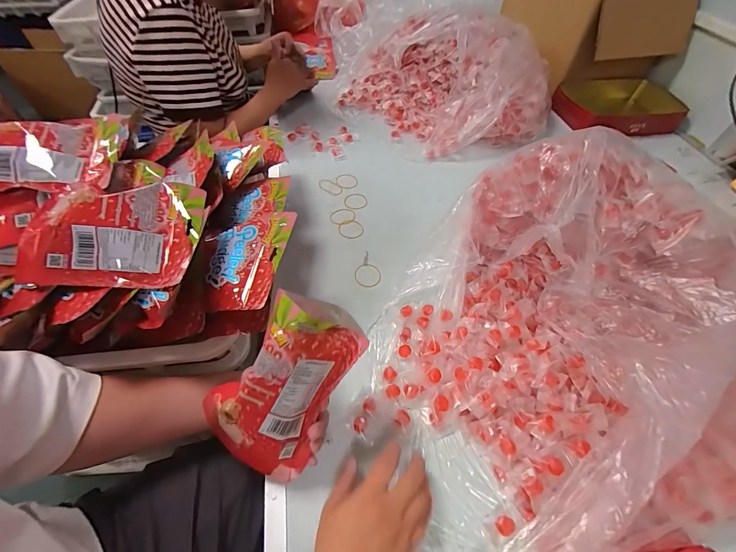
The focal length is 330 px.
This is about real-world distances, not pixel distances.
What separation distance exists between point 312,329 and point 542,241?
41.9 centimetres

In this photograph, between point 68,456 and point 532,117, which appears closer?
point 68,456

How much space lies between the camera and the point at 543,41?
1.300 m

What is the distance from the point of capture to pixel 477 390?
17.57 inches

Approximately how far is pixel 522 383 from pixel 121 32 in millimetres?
909

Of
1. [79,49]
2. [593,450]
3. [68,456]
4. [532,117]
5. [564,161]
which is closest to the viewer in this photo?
[68,456]

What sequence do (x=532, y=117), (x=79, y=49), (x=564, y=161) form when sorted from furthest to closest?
1. (x=79, y=49)
2. (x=532, y=117)
3. (x=564, y=161)

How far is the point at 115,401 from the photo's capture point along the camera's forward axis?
37.8 centimetres

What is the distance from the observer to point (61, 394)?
343 millimetres

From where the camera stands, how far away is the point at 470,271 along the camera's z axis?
0.592 meters

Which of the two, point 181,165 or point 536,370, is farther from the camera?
point 181,165

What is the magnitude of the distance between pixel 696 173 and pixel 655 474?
90.7 cm

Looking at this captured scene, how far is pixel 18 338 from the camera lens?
1.332ft

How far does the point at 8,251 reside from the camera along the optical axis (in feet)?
1.409

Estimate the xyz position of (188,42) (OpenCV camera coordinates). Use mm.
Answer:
(-346, -449, 644)

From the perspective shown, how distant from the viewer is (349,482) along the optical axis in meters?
0.384

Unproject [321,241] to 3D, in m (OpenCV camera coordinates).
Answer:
(-0.091, -0.068, 0.662)

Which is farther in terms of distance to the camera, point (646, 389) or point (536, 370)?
point (536, 370)

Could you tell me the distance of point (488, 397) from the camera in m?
0.433

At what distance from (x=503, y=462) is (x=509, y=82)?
2.682 feet

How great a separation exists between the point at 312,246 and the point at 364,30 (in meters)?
0.808

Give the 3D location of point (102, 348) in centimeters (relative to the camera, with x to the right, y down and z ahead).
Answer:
(-33.0, 9.0, 41.5)

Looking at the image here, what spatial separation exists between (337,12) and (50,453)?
139.8 centimetres
